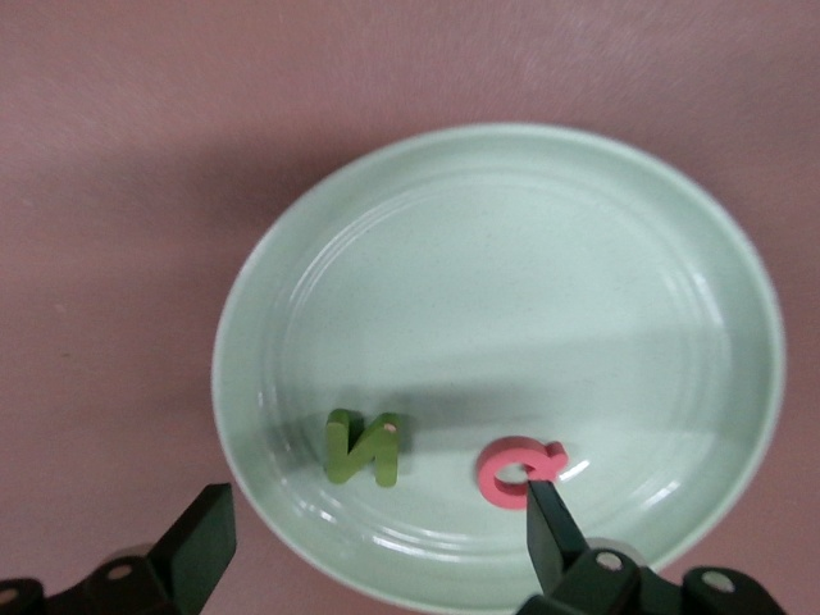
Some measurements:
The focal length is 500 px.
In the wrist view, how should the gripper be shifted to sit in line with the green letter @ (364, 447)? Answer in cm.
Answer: 0.8 centimeters to the left, then 0.1 centimeters up
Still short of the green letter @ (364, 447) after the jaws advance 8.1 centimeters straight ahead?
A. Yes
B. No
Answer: B. No
